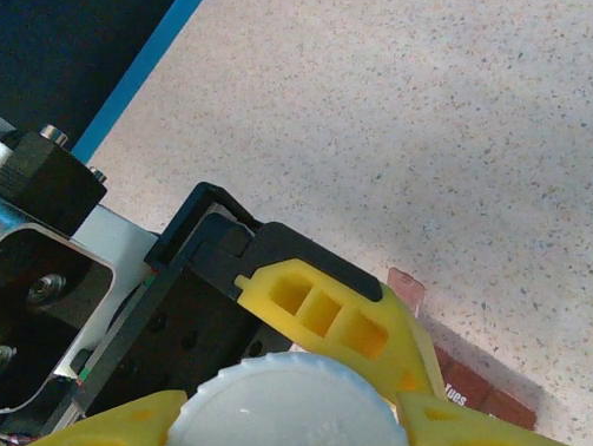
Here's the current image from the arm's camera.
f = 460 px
Question: Hey, which is nearer the camera, the spot at <106, 31> or the spot at <67, 305>?
Answer: The spot at <67, 305>

Question: Depth of the spot at <358, 405> from the viewer?
Answer: About 7.2 cm

Question: The spot at <397, 111> — depth?
Answer: About 40.8 cm

Question: Could you estimate how far the spot at <362, 17> is from the camera?
Answer: About 47.0 cm

